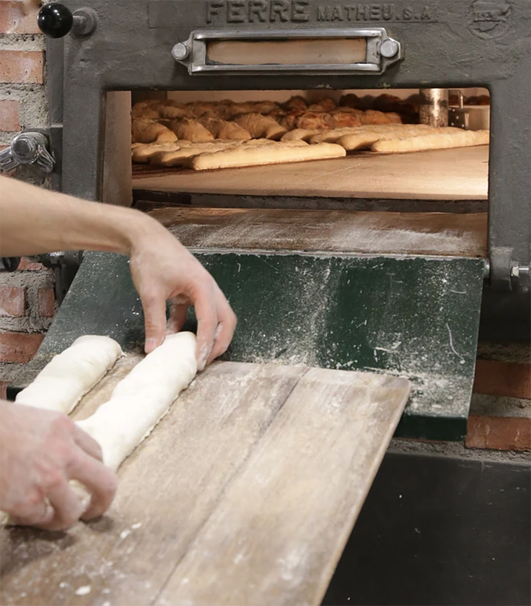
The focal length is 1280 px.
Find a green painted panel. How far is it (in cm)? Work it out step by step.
Location: (319, 321)
Endpoints: (70, 295), (475, 338)
Apparent size = √((475 - 70)² + (338 - 295)²) = 407 px
Actual size ≈ 52.3 cm
Distance = focal length · actual size / apparent size = 1280 · 52.3 / 407 = 164.5 cm
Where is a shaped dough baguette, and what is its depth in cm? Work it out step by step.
Location: (265, 156)
Endpoints: (186, 162), (343, 149)
Apparent size = √((343 - 186)² + (162 - 149)²) = 158 px
Actual size ≈ 30.8 cm
Distance = focal length · actual size / apparent size = 1280 · 30.8 / 158 = 249.5 cm
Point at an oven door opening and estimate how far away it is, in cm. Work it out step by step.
Location: (352, 176)
Endpoints: (107, 171), (487, 179)
Apparent size = √((487 - 107)² + (179 - 171)²) = 380 px
Actual size ≈ 72.8 cm
Distance = focal length · actual size / apparent size = 1280 · 72.8 / 380 = 245.2 cm
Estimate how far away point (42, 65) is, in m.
1.903
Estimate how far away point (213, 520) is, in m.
1.357
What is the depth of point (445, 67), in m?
1.723
